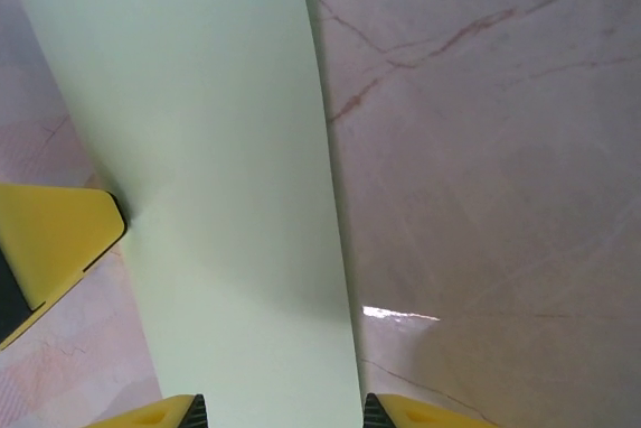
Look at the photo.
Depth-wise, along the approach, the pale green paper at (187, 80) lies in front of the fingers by 4.8 centimeters.
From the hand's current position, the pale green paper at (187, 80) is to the left.
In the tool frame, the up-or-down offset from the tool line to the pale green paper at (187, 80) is 6.2 centimeters up.
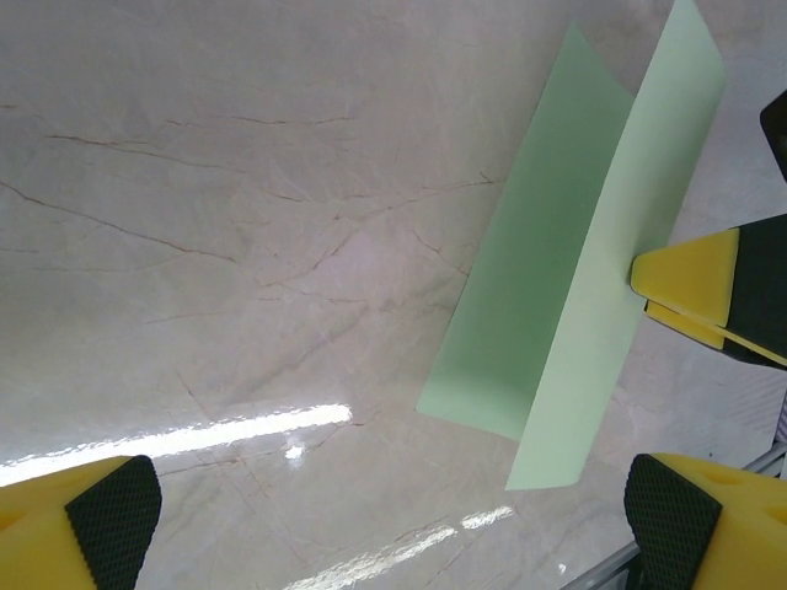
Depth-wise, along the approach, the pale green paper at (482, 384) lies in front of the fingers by 11.9 centimeters.
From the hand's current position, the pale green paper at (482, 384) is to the right.
